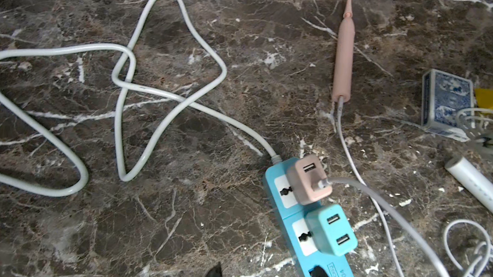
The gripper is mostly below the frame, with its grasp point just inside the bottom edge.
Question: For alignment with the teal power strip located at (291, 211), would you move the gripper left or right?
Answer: right

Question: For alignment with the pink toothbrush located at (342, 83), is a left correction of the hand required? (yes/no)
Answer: no

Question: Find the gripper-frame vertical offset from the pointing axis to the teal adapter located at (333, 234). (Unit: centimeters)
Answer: 6.5 cm down

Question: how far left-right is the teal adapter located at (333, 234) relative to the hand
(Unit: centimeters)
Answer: 6.3 cm to the right

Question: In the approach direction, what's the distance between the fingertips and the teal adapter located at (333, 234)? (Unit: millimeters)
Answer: 84 mm

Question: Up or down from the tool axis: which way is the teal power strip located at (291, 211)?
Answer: down

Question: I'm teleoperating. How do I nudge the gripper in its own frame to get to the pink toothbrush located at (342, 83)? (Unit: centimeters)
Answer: 11.3 cm to the right, 2.4 cm up, 25.9 cm forward

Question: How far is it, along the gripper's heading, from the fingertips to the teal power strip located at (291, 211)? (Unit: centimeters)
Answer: 12.8 cm

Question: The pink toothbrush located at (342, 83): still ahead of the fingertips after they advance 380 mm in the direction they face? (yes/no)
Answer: no

